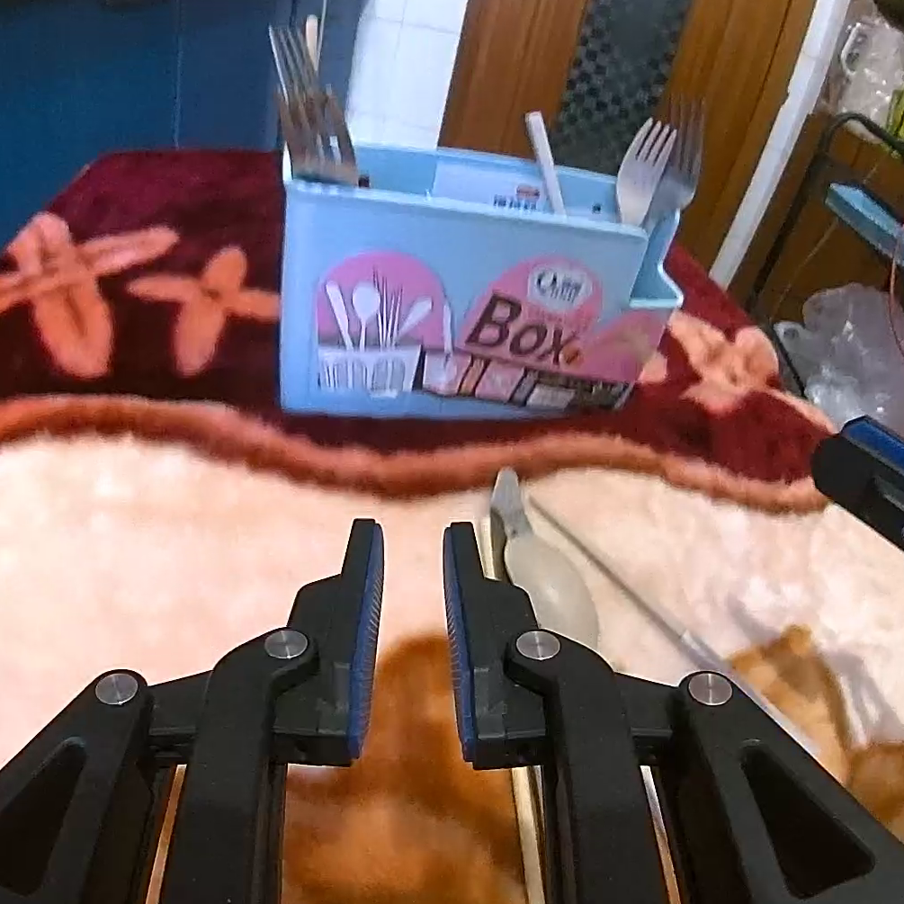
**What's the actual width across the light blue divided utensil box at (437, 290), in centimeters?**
Approx. 12.4 centimeters.

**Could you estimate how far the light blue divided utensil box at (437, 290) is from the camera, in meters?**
Approx. 0.211 meters.

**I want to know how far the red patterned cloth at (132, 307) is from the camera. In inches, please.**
Approx. 10.8 inches.

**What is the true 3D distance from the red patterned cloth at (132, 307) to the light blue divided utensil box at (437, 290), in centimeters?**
Approx. 17.5 centimeters.

